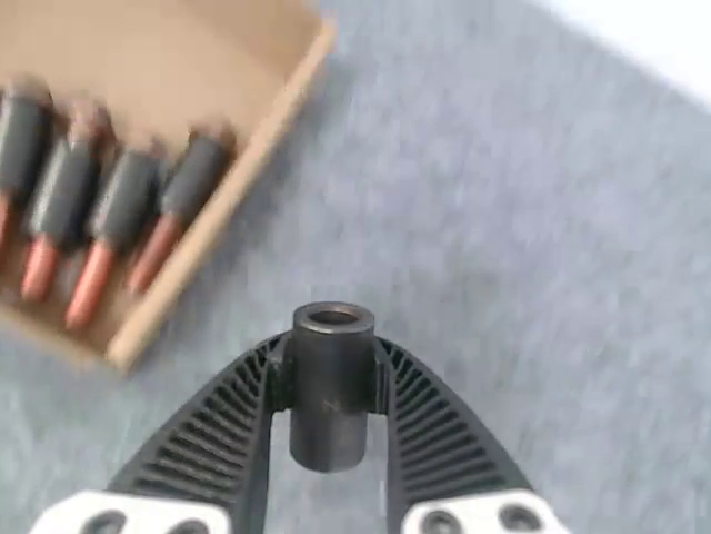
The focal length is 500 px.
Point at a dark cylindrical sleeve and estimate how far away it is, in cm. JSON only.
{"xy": [330, 379], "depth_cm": 10.9}
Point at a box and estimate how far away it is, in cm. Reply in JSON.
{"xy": [228, 189], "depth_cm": 18.0}
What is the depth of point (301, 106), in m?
0.25
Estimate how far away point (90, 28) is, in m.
0.22
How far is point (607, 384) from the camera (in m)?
0.25
